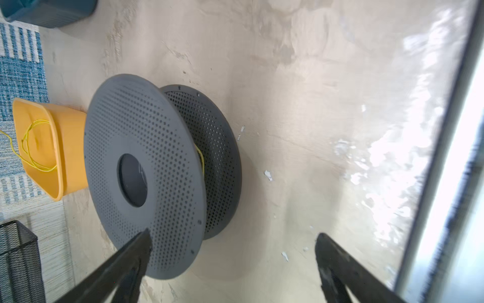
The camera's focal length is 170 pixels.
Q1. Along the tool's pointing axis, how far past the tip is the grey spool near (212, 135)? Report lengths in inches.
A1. Around 4.8 inches to go.

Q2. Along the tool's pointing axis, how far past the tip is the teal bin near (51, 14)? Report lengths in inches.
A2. Around 10.8 inches to go.

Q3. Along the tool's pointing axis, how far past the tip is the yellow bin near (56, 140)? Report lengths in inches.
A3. Around 7.5 inches to go.

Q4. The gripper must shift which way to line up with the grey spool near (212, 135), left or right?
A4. I'd say left.

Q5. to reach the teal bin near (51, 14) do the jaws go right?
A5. nope

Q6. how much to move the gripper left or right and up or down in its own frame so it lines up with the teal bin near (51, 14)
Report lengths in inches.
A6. The in-plane displacement from the gripper axis to the teal bin near (51, 14) amounts to 11.3 inches to the left and 5.7 inches up.

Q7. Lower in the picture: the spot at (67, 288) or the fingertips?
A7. In the picture, the spot at (67, 288) appears lower than the fingertips.

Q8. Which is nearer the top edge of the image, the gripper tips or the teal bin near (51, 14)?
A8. The teal bin near (51, 14) is nearer the top of the image than the gripper tips.

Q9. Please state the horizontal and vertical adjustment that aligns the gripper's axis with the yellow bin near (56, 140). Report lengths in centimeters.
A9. It's 28.0 centimeters to the left and 2.7 centimeters down.

